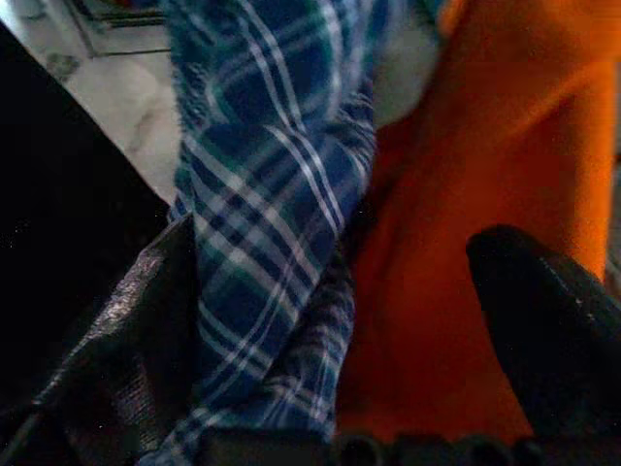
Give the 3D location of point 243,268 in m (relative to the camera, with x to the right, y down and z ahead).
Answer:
(-0.013, 0.008, 0.079)

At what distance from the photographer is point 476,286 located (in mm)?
100

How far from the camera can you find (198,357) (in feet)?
0.264

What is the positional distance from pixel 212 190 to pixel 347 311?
49 mm

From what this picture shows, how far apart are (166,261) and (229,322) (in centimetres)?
1.9

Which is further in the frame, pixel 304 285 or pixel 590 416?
pixel 304 285

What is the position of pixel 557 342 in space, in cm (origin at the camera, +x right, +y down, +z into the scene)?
(4.4, 2.0, 6.9)

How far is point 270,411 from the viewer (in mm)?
84

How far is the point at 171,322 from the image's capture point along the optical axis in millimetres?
70

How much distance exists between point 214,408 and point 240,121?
0.061 m

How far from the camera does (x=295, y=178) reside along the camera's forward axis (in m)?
0.079

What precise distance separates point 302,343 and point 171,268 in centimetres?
3.8

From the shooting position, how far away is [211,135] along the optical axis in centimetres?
8.2

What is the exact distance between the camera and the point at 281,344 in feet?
0.293

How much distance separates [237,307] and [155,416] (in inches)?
0.94

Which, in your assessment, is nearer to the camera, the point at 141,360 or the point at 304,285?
the point at 141,360

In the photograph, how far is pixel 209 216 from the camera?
77 mm

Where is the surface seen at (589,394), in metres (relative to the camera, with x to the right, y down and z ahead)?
(0.045, 0.026, 0.063)

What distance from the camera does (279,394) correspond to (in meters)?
0.085

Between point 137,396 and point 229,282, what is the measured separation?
0.085 ft

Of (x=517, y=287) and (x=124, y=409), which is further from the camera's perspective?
(x=517, y=287)
